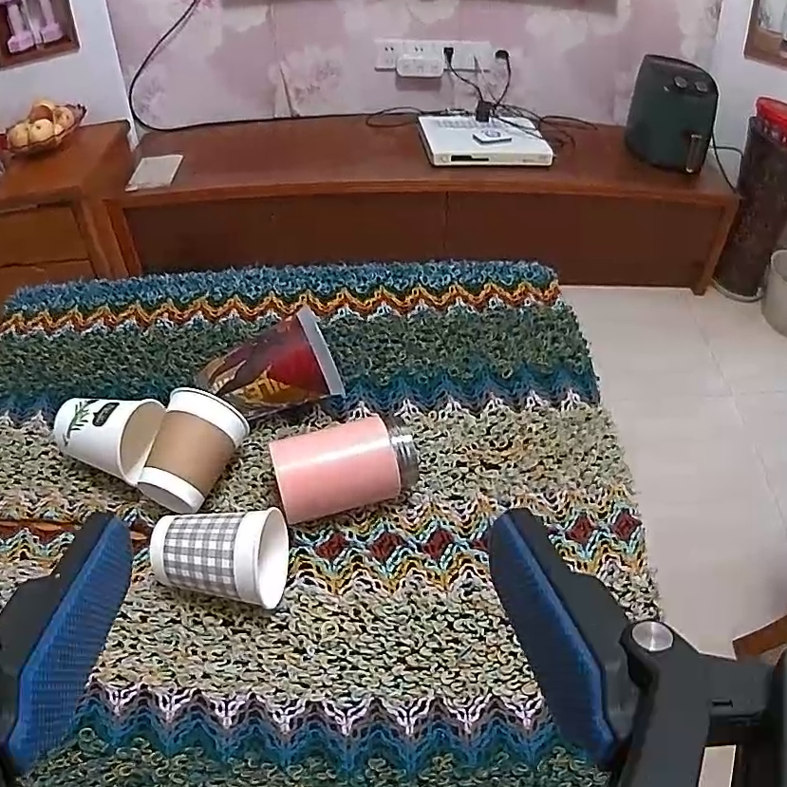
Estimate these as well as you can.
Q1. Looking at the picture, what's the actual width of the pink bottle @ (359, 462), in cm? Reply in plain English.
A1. The true width of the pink bottle @ (359, 462) is 6.3 cm.

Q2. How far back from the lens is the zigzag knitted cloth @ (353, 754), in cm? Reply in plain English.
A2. From the viewpoint of this photo, the zigzag knitted cloth @ (353, 754) is 32.9 cm away.

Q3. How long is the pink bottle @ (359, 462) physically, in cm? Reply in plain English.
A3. The estimated length of the pink bottle @ (359, 462) is 10.5 cm.

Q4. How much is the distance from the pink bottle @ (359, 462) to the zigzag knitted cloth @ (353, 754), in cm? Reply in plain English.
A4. The vector from the pink bottle @ (359, 462) to the zigzag knitted cloth @ (353, 754) has a length of 21.1 cm.

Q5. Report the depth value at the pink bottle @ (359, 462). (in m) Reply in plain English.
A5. The pink bottle @ (359, 462) sits 0.425 m from the camera.

